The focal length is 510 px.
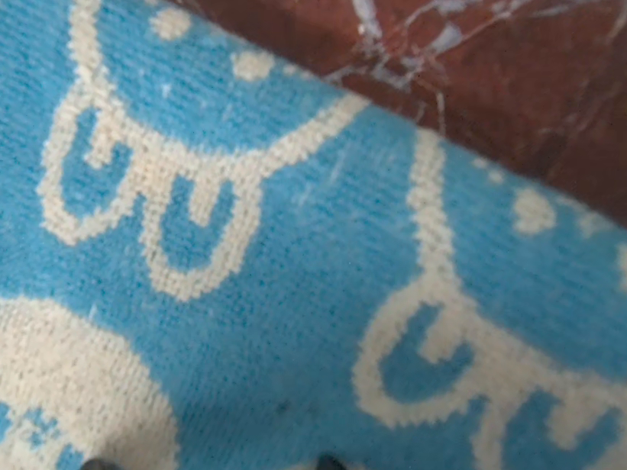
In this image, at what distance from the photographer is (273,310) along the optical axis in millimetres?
85

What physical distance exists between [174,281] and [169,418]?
0.91 inches

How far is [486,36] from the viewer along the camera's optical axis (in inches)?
3.79

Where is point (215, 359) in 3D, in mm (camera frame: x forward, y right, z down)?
(87, -17, 20)

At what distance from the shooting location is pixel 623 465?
8.6 cm

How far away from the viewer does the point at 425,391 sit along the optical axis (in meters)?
0.087

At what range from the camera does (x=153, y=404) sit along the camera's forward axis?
0.089 m

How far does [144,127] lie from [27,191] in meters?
0.024

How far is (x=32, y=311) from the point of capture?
0.086 meters

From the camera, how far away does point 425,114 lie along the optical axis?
0.098 metres

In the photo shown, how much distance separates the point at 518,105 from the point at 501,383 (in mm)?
44

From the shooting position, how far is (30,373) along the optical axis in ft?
0.289

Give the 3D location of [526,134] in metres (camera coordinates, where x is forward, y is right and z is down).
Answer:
(0.099, 0.036, -0.017)

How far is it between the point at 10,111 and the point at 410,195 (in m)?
0.065

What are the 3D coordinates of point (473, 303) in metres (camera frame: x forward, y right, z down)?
(0.082, 0.022, 0.009)

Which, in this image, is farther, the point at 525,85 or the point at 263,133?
the point at 525,85

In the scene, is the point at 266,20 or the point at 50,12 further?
the point at 266,20

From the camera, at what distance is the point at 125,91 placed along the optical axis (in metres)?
0.076

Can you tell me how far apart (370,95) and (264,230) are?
33 mm

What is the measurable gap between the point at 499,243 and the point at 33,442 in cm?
8.5
